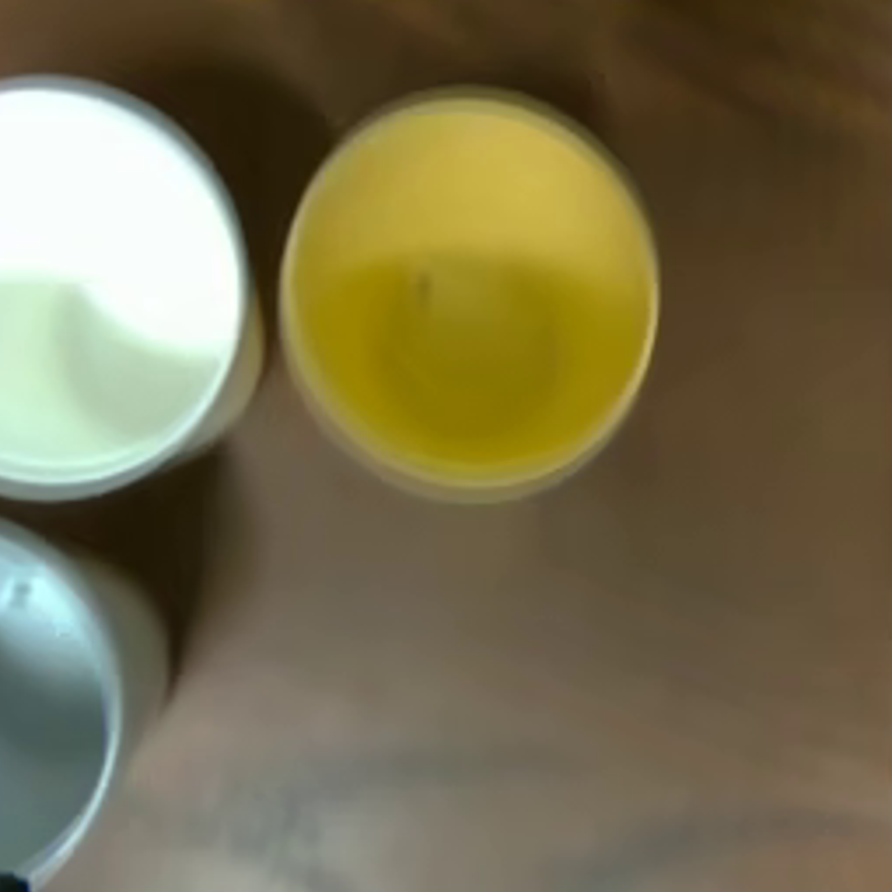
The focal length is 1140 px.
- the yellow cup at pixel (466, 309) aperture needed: 7.7cm
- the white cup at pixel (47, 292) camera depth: 28.9cm
